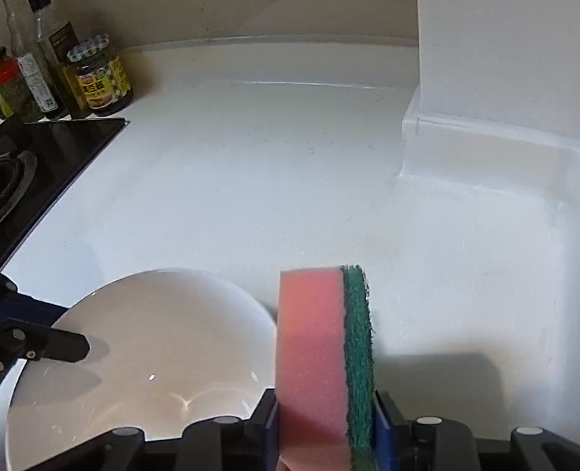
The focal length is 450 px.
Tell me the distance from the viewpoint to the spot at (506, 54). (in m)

It's 0.274 meters away.

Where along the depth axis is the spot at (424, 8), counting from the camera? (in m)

The spot at (424, 8) sits about 0.278 meters away.

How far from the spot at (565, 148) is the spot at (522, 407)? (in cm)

18.9 centimeters or so.

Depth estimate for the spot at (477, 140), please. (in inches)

The camera is 12.7 inches from the spot at (477, 140).

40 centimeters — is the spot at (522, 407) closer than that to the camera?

Yes

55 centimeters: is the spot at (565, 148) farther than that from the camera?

No

